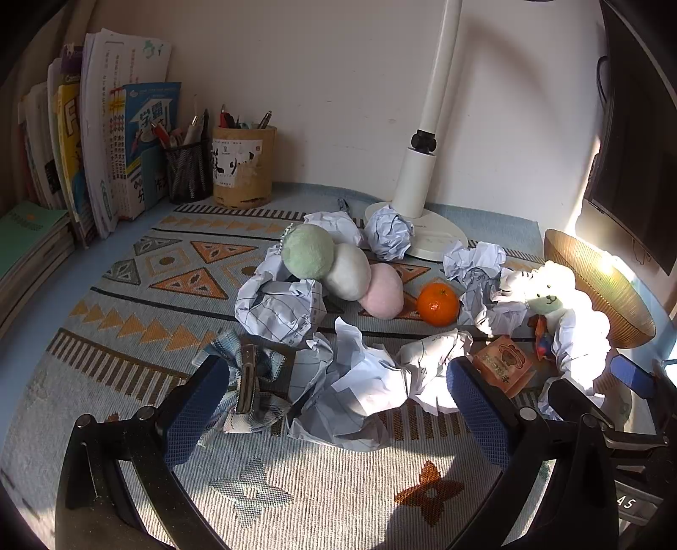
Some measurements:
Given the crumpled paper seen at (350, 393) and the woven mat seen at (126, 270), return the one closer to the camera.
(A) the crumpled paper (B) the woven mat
A
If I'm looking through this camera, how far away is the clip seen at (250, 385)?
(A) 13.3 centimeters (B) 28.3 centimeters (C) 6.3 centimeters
A
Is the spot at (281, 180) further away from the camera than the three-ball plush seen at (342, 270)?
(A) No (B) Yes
B
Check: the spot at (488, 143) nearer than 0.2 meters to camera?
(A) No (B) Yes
A
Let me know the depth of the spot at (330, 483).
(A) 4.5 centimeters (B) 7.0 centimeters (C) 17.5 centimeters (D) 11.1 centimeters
D
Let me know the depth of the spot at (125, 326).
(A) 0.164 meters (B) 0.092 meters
A
